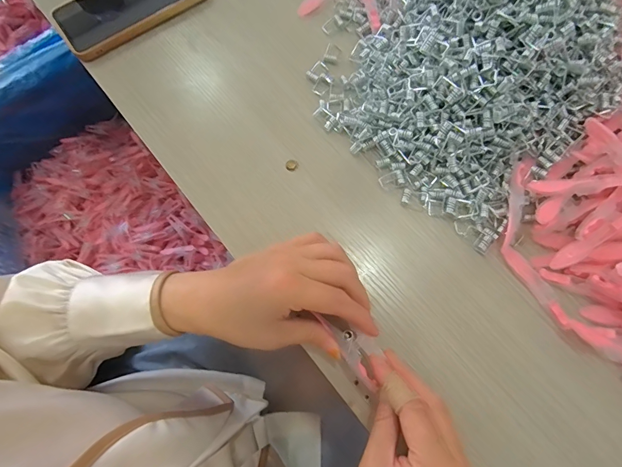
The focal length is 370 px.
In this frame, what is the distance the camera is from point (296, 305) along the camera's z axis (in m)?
0.256

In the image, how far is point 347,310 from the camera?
265 mm

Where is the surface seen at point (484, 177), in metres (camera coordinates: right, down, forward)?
(0.155, -0.049, 0.330)

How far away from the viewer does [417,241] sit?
1.078 feet

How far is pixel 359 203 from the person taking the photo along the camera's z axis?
0.342m

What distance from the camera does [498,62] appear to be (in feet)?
1.040

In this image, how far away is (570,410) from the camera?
0.279 m

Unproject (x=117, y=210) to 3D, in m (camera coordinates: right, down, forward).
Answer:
(-0.434, -0.050, 0.852)

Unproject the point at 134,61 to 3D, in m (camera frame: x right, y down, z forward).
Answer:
(-0.186, -0.182, 0.401)

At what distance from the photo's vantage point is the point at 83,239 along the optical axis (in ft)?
2.836

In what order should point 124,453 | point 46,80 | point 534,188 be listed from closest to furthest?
point 124,453, point 534,188, point 46,80

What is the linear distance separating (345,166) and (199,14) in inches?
9.50

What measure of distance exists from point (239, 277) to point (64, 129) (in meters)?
0.913

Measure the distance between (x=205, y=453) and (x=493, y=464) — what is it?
8.27 inches

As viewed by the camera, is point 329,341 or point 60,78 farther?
point 60,78

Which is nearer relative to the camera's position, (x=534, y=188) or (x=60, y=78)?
(x=534, y=188)

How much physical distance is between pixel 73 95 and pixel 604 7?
3.230ft

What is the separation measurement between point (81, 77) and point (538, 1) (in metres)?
0.911

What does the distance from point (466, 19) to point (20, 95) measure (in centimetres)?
91.0

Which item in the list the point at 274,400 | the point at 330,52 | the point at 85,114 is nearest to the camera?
the point at 330,52

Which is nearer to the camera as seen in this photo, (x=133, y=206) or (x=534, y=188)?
(x=534, y=188)

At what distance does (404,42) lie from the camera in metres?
0.354

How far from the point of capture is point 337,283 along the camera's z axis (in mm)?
273
